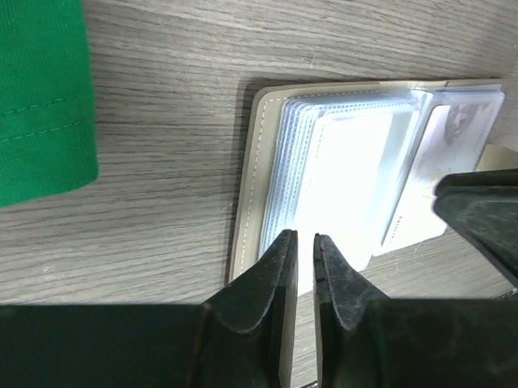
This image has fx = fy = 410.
> you're the gripper. is the green cloth at (2, 85) less than 230 mm from your fingertips?
A. Yes
B. No
A
